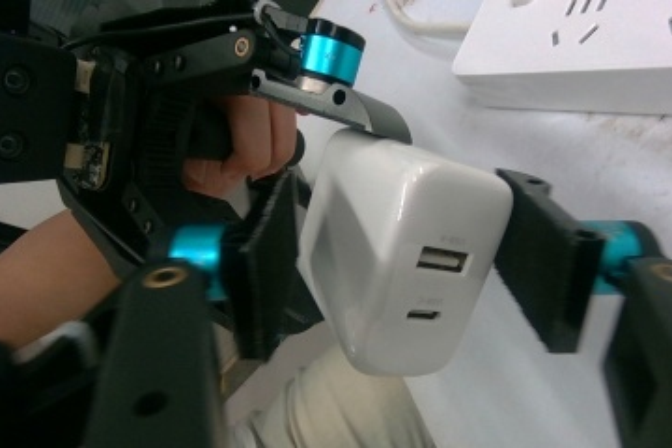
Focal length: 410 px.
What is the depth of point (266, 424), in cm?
39.6
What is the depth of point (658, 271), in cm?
6.9
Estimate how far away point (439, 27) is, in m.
0.26
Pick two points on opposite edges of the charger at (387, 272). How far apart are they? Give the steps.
Real span ~ 5.3 cm
Endpoints: (356, 367), (427, 153)
Apparent span = sqrt((427 - 356)**2 + (367 - 153)**2) = 225 px
